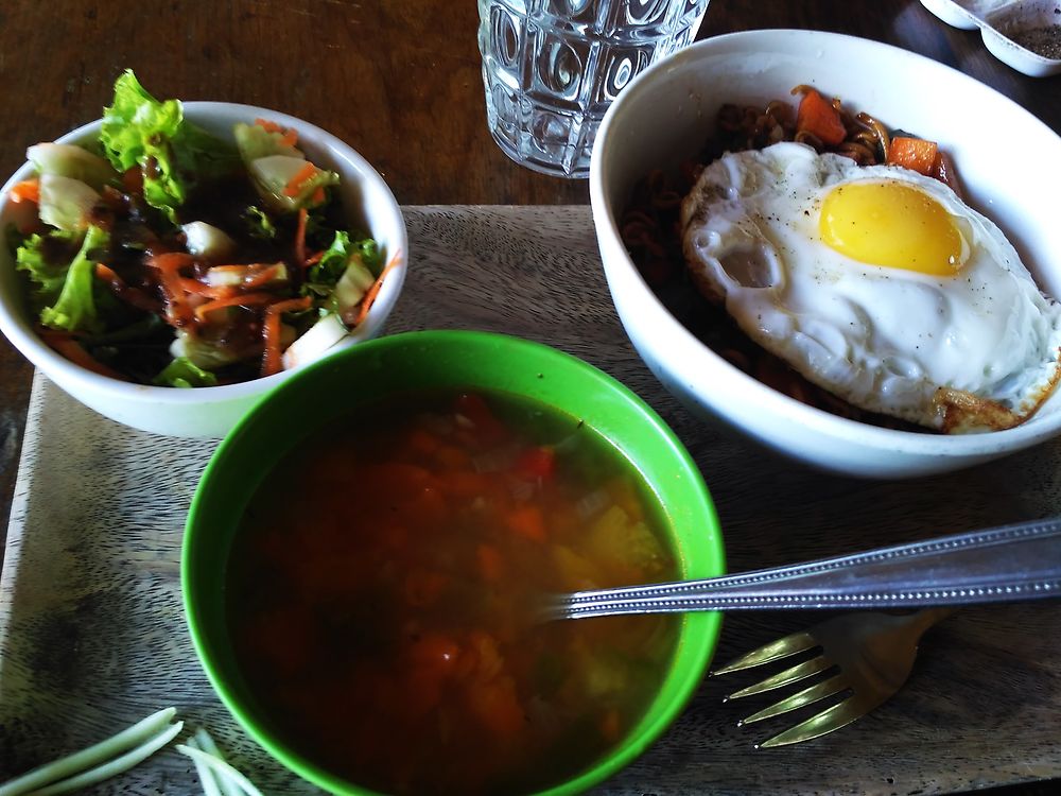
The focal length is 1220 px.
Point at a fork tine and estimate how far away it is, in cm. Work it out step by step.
Position in the image: (819, 724)
Edges: (757, 748), (872, 706)
Size in the image = √((872 − 757)² + (748 − 706)²) = 122 px
Actual size ≈ 3.2 cm
Depth = focal length × actual size ÷ size in the image = 1220 × 3.2 ÷ 122 = 32.0 cm
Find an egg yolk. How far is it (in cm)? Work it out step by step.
Position in the image: (891, 227)
Edges: (822, 206), (961, 249)
Size in the image = √((961 − 822)² + (249 − 206)²) = 145 px
Actual size ≈ 4.5 cm
Depth = focal length × actual size ÷ size in the image = 1220 × 4.5 ÷ 145 = 37.9 cm
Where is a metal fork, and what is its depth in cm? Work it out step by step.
Position in the image: (847, 665)
Edges: (738, 723), (953, 610)
Size in the image = √((953 − 738)² + (723 − 610)²) = 243 px
Actual size ≈ 6.4 cm
Depth = focal length × actual size ÷ size in the image = 1220 × 6.4 ÷ 243 = 32.1 cm
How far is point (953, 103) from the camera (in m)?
0.402
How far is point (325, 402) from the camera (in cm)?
33.2
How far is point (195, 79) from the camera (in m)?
0.456
